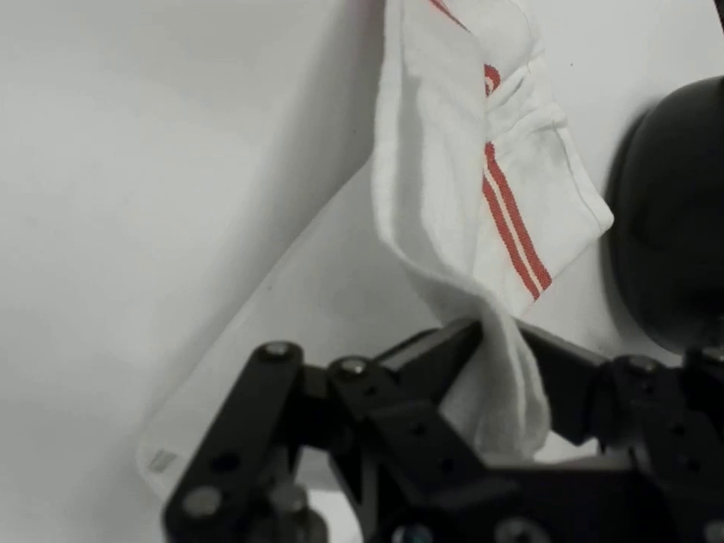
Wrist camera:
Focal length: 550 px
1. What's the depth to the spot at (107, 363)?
About 224 millimeters.
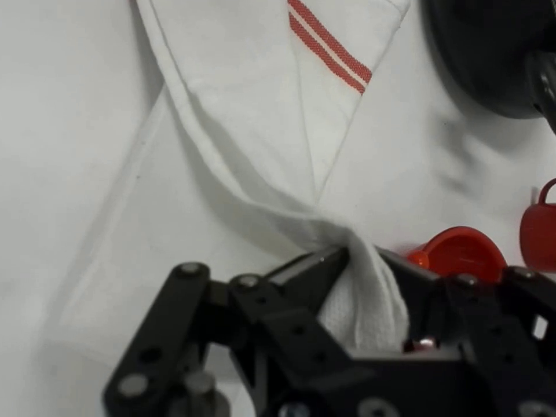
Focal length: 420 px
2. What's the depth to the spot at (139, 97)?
About 239 millimeters.
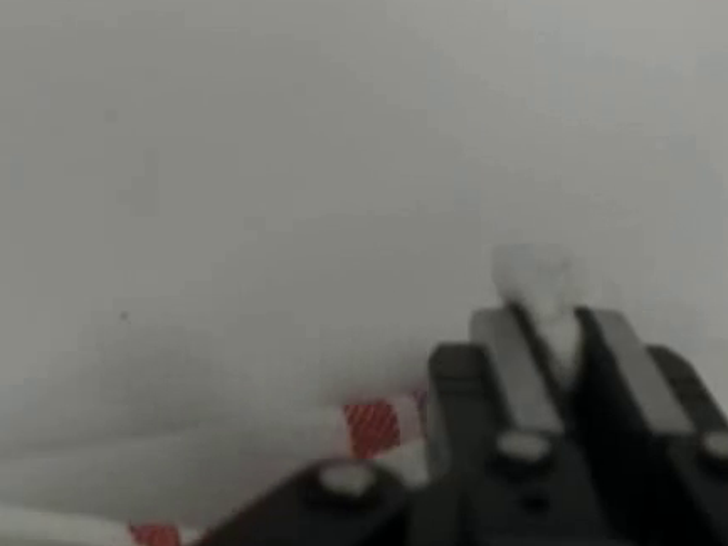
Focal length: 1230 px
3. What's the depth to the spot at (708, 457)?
About 130 millimeters.
